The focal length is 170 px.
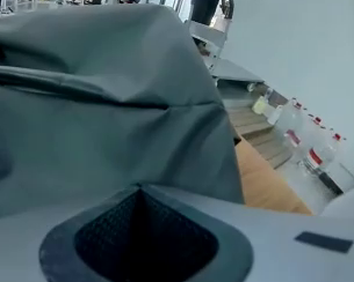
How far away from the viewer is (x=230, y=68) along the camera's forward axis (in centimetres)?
192.9

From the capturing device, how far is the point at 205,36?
145.2 cm

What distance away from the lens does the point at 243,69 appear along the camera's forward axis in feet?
7.070

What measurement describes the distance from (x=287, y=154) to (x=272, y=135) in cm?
24.4

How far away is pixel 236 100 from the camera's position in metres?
1.757

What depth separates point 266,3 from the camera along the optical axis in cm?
179.3

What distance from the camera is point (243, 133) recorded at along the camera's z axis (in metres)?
1.496

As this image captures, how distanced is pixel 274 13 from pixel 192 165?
2604 millimetres

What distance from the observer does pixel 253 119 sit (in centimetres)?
175.1

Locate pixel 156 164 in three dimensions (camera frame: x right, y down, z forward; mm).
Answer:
(-13, 16, 114)

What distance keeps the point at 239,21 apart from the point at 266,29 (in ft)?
1.493

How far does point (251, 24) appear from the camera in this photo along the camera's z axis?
2044 mm

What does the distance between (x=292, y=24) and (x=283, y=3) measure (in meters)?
0.299

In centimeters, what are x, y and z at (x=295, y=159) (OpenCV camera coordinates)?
(125.7, 24.7, 180.6)

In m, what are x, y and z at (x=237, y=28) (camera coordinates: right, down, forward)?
(0.962, -1.585, 2.213)

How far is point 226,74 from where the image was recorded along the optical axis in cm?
167.8
